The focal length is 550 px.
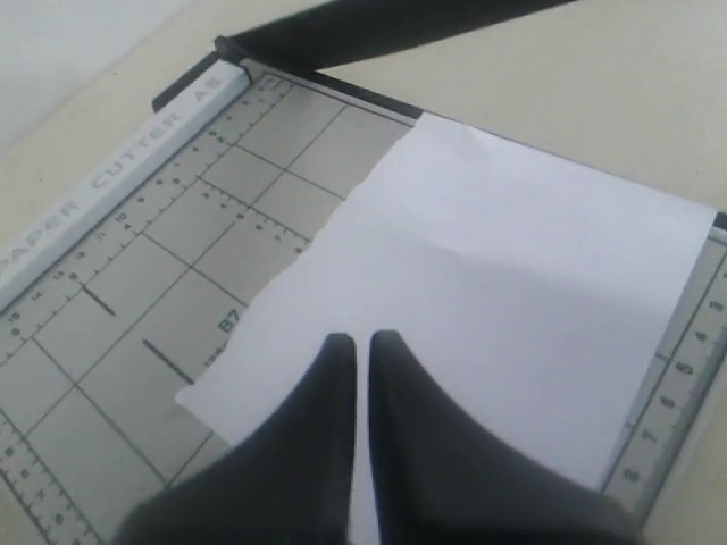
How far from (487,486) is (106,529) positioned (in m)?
0.128

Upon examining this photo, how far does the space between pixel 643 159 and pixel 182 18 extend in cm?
30.0

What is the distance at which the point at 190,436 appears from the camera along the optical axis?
158mm

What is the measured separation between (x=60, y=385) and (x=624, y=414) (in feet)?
0.544

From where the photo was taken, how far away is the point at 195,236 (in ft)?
0.663

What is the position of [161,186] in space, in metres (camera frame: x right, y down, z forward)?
(-0.078, -0.025, 0.221)

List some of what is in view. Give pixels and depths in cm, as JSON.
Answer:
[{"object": "cutter blade", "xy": [375, 26], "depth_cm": 19.1}, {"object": "paper", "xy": [490, 261], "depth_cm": 16.7}]

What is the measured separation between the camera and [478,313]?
6.24 inches

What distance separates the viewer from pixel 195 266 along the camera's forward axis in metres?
0.194

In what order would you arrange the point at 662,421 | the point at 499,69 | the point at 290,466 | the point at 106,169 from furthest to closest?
1. the point at 499,69
2. the point at 106,169
3. the point at 662,421
4. the point at 290,466

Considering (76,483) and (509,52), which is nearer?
(76,483)

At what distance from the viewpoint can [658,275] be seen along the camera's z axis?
15.3 centimetres

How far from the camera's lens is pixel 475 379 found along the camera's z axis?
0.486 feet

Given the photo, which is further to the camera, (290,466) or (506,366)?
(506,366)

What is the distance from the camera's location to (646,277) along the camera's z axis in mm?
154

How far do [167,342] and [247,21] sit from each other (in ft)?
0.808

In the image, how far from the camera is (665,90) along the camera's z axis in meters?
0.243

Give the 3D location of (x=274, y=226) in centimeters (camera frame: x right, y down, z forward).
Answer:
(-2.9, -0.8, 19.7)
